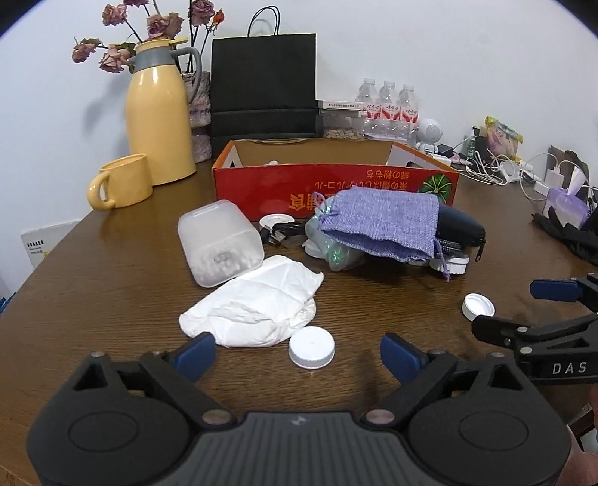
Q: Work out how far the red cardboard box at (324, 166) is from the camera's viewpoint.
A: roughly 30.5 centimeters
Q: what's the real distance the lavender cloth at (376, 221) to the red cardboard box at (324, 166)
A: roughly 12.5 centimeters
Q: The yellow mug at (125, 179) is how far from the camera?
A: roughly 38.8 centimeters
Q: distance from camera to the lavender cloth at (376, 221)?
A: roughly 21.6 centimeters
Q: Planning a pinch grasp on the white screw lid at (310, 345): how wide is it?
A: roughly 2.9 centimeters
